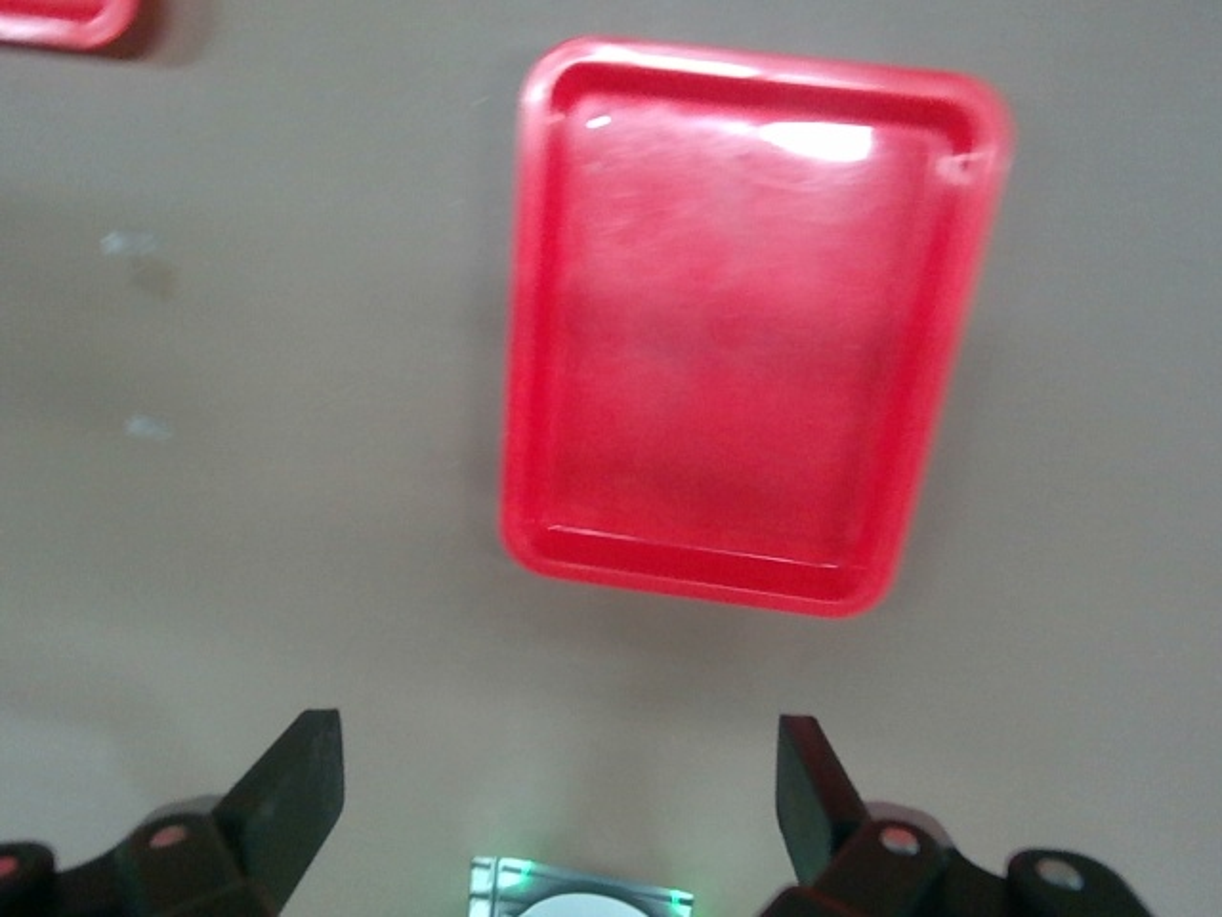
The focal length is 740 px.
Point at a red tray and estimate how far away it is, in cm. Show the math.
Location: (753, 230)
Opposite edges: (716, 599), (772, 56)
Span in the image = sqrt((772 - 716)**2 + (599 - 56)**2) = 546 px
True span ~ 33.0 cm
Distance = focal length * true span / span in the image = 740 * 33.0 / 546 = 44.7 cm
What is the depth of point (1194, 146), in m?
0.407
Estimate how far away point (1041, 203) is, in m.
0.425
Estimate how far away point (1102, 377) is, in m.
0.454
